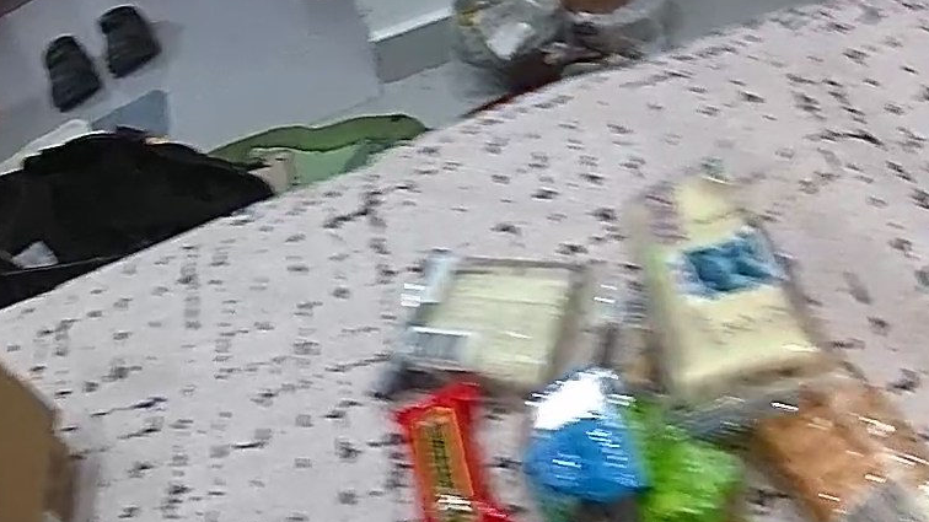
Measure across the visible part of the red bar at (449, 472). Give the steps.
Physical size: about 2.6 cm
Edge pixels: (411, 483), (485, 463)
Size in the image = sqrt((485 - 411)^2 + (483 - 463)^2) = 77 px
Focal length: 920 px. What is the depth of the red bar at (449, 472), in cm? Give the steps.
Depth = focal length * physical size / size in the image = 920 * 2.6 / 77 = 31.1 cm
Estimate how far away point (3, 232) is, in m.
1.071
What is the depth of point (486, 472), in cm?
31.5
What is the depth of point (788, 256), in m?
0.320
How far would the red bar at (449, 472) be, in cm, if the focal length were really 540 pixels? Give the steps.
Depth = focal length * physical size / size in the image = 540 * 2.6 / 77 = 18.2 cm
